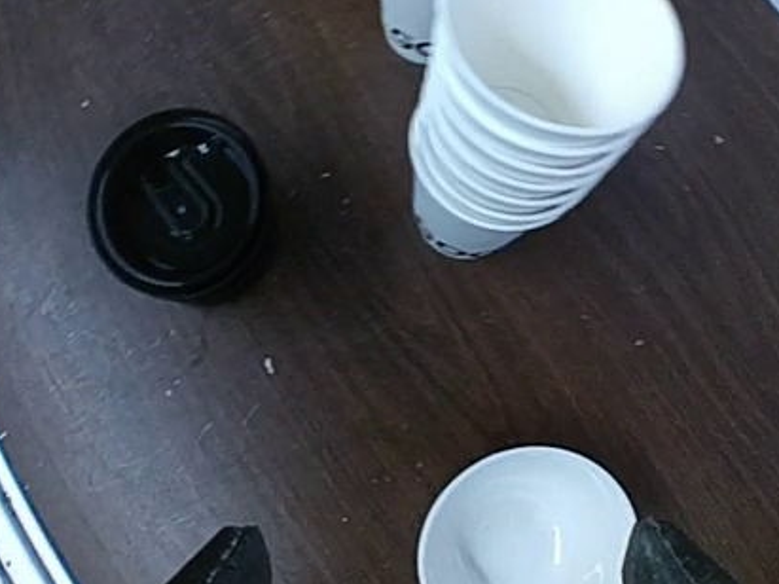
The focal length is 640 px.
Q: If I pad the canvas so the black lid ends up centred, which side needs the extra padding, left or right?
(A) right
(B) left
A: (B) left
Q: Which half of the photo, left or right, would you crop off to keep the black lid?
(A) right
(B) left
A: (A) right
